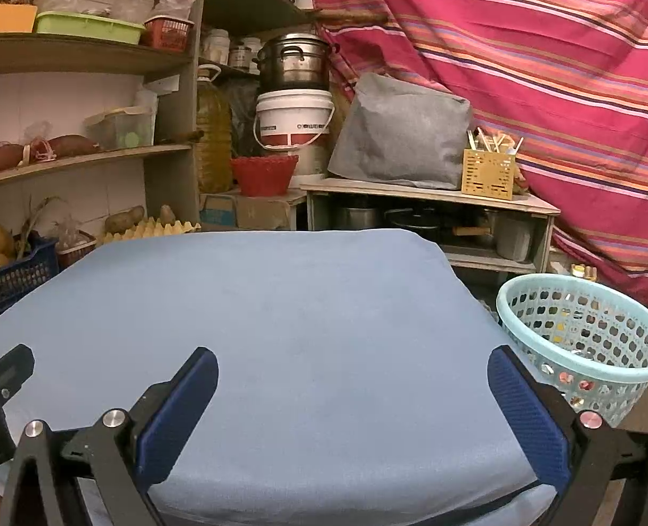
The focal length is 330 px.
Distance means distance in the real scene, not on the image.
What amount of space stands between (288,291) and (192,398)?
0.350m

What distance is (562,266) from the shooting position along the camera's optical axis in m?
1.163

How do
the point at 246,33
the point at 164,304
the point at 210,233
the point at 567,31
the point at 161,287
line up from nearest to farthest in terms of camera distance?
the point at 164,304
the point at 161,287
the point at 210,233
the point at 567,31
the point at 246,33

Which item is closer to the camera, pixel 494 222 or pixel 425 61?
pixel 494 222

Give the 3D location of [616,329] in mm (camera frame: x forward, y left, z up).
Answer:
(338, -432, -102)

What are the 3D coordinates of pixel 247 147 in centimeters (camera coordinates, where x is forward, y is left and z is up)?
(128.0, 32.1, 47.5)

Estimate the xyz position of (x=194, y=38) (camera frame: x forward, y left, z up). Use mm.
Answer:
(826, 434, 719)

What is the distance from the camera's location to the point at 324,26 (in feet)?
3.969

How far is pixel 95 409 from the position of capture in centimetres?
21.3

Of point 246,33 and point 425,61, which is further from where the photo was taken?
point 246,33

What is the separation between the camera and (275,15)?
3.626 ft

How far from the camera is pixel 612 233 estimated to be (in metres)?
0.969

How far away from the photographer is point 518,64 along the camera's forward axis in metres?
0.934

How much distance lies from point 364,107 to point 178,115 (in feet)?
2.026

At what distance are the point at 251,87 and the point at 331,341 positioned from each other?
51.29 inches

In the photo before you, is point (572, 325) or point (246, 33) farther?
point (246, 33)

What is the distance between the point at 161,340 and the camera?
0.321 metres

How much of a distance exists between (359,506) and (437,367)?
0.484 feet

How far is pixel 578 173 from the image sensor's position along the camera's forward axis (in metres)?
0.957

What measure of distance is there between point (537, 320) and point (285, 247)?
1.490 feet

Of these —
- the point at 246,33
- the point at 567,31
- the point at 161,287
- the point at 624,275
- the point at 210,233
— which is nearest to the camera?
the point at 161,287

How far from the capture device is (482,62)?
38.23 inches

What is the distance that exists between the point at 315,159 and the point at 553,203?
94.7cm
